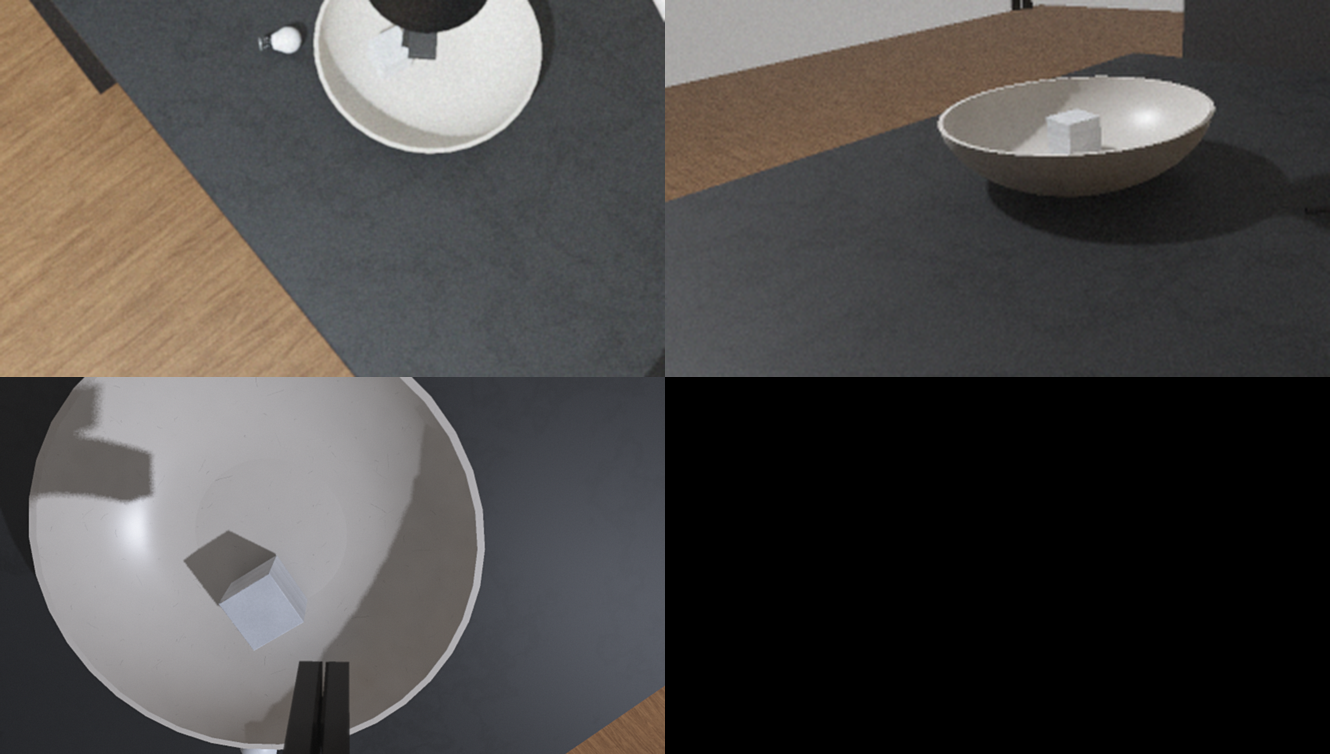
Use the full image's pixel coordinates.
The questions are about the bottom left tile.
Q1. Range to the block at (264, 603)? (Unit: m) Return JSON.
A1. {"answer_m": 0.222}

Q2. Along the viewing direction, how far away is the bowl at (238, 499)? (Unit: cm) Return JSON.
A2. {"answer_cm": 23.7}

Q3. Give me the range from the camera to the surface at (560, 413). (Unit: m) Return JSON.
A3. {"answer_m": 0.226}

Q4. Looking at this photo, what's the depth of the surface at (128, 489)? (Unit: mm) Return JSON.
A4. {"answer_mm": 225}

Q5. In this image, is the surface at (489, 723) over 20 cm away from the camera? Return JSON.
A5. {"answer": true}

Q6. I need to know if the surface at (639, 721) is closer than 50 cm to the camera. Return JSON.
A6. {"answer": false}

